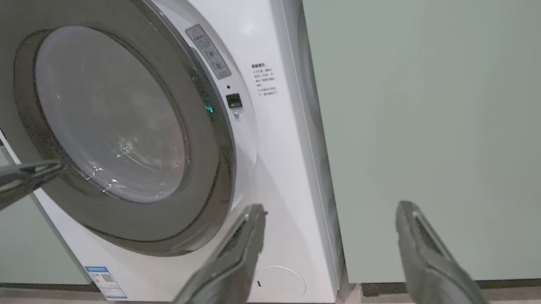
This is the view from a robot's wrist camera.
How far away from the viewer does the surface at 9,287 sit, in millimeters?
around 1162 millimeters
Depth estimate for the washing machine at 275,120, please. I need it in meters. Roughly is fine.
around 0.52 meters
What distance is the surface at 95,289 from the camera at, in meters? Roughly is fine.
around 0.97 meters
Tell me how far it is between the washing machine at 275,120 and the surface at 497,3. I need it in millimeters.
around 347 millimeters
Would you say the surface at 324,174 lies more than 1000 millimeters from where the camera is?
nope
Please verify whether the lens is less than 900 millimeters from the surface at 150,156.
yep
